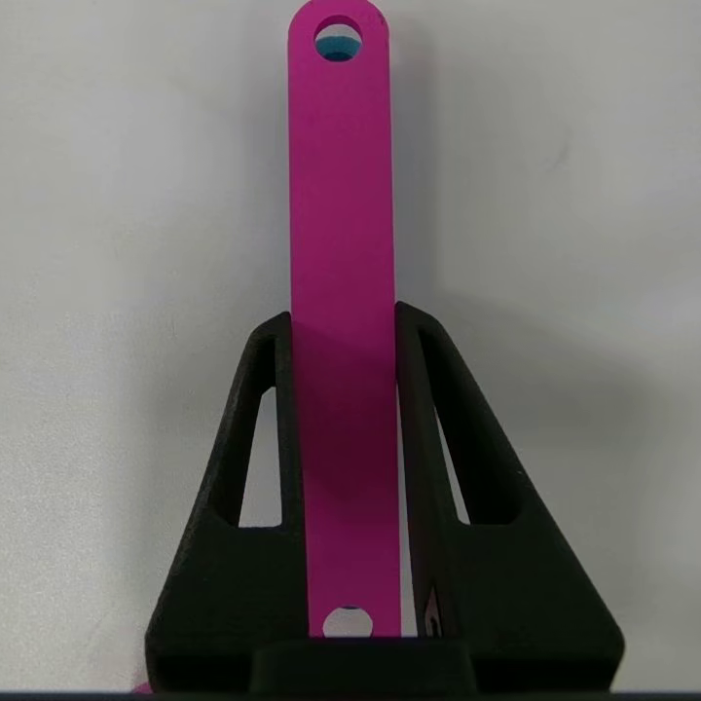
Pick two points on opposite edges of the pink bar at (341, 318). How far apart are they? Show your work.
True size ≈ 1.9 cm
Endpoints: (292, 319), (392, 317)
Size in the image = √((392 - 292)² + (319 - 317)²) = 100 px
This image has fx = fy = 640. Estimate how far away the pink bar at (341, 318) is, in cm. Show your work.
Depth = focal length × true size / size in the image = 640 × 1.9 / 100 = 12.2 cm
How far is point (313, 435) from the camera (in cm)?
12.1
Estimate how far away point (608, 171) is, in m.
0.134
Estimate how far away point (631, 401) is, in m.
0.132
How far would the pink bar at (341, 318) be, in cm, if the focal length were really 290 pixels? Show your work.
Depth = focal length × true size / size in the image = 290 × 1.9 / 100 = 5.5 cm
